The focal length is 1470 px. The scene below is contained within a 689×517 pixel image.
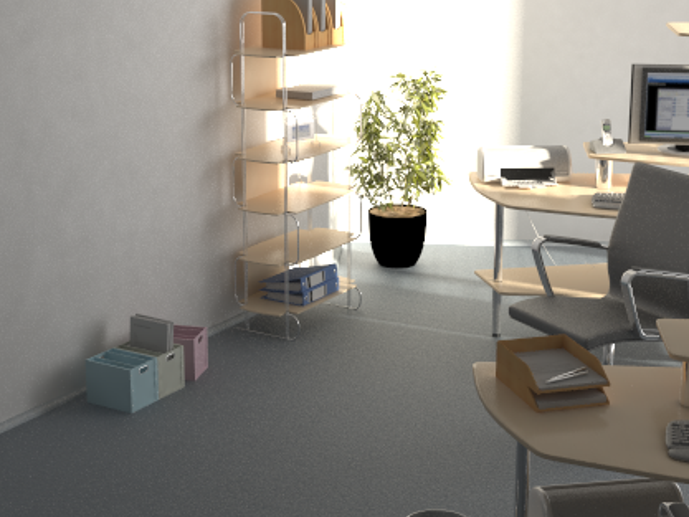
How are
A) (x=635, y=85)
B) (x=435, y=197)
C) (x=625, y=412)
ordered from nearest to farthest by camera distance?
(x=625, y=412), (x=635, y=85), (x=435, y=197)

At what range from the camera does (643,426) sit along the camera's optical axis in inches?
162

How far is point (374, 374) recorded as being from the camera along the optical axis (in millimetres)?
6626

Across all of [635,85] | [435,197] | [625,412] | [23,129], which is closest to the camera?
[625,412]

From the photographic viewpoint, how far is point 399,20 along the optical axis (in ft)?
27.8

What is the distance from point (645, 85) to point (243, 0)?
1.94 metres

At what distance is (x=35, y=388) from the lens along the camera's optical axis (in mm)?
6129

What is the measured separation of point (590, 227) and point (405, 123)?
1400mm

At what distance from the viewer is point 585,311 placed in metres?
5.74

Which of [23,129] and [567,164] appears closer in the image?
[23,129]

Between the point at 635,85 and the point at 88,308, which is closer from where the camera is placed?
the point at 88,308

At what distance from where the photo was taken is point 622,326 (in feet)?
18.3

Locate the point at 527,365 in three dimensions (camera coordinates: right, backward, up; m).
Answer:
(0.53, -4.27, -0.31)

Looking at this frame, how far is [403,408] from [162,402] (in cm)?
103

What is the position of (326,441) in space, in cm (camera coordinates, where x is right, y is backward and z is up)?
(-7, -588, -73)

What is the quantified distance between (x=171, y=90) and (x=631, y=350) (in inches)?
97.2

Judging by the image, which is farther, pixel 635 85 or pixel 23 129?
pixel 635 85

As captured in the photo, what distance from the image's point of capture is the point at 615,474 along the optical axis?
220 inches

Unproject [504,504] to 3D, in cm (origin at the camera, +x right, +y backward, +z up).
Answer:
(58, -533, -89)

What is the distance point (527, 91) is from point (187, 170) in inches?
99.6

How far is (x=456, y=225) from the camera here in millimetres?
8769

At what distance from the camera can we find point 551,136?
28.2ft

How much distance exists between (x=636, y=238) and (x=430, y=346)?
142 cm
